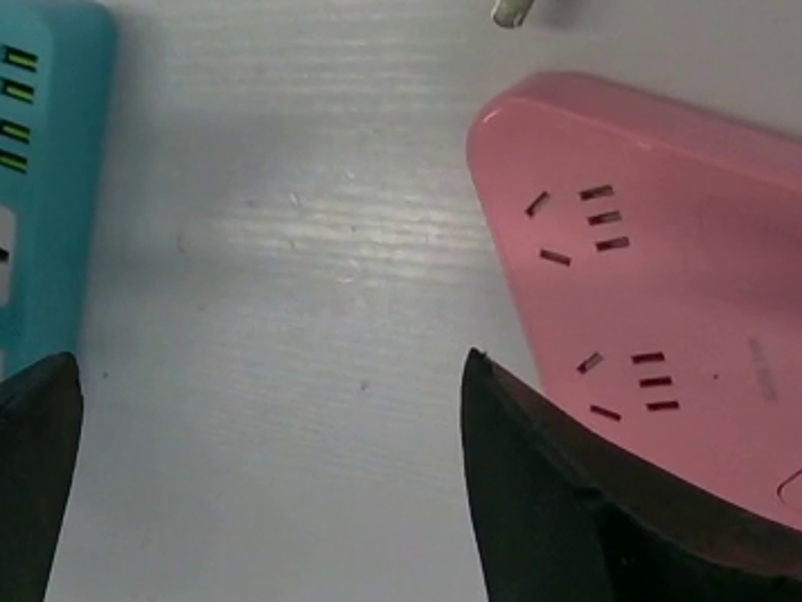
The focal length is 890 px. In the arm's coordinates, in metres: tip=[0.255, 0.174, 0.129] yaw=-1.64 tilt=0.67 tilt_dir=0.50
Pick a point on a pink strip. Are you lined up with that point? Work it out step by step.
Pink strip: at (731, 316)
Going straight down, the gripper lands at: (446, 211)
Gap right in the image ≈ 0.074 m
Gap up in the image ≈ -0.008 m
Image right, in the arm's axes = (cos(yaw), sin(yaw)) = (cos(-1.64), sin(-1.64)) = (-0.069, -0.998)
Image up, in the arm's axes = (-sin(yaw), cos(yaw)) = (0.998, -0.069)
Move = gap right × image right + gap up × image up = 0.074 × (-0.069, -0.998) + (-0.008) × (0.998, -0.069) = (-0.013, -0.073) m
Goal = tip + move = (0.255, 0.174) + (-0.013, -0.073) = (0.242, 0.101) m
Length of the move = √((-0.013)² + (-0.073)²) = 0.074 m
Lined up (within 0.02 m)? 0.074 ≥ 0.02, so no
